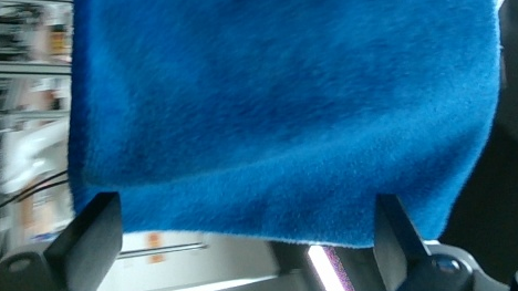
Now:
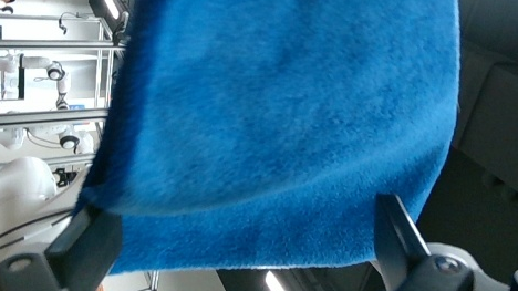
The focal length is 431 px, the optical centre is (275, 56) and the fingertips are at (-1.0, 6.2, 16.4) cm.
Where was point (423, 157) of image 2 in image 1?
[458, 137]
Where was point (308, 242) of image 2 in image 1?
[319, 220]
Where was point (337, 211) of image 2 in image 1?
[355, 190]
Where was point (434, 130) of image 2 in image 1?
[463, 103]
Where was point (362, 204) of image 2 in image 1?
[384, 184]
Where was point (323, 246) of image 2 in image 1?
[337, 225]
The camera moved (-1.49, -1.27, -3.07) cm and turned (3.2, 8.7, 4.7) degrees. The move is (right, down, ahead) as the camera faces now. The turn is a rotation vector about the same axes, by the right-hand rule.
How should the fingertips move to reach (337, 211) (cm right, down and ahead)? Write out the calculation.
Match in image 1: (355, 190)
Lens distortion: small
Corrected for the turn = (355, 190) rotated by (-3.2, -8.7, -4.7) degrees = (301, 210)
Shift in x = 301 - 337 = -36 px
Pixels from centre = 301 - 275 = 26 px
Depth = (focal length * move right - pixels from centre * move ahead) / shift = (431 * (-1.49) - 26 * (-3.07)) / (-36) = (-642.19 - (-79.82)) / (-36) = -562.37 / (-36) = 15.6 cm
Right of the camera = (x - centre x) * depth / focal length = (337 - 275) * 15.6 / 431 = 2.2 cm
Down from the camera = (y - centre y) * depth / focal length = (211 - 56) * 15.6 / 431 = 5.6 cm
Offset = (right, down, depth) - fingertips = (2.2, 5.6, 15.6) - (-1.0, 6.2, 16.4) = (3.2, -0.6, -0.8) cm
Would closing now pinch that exact spot? maybe
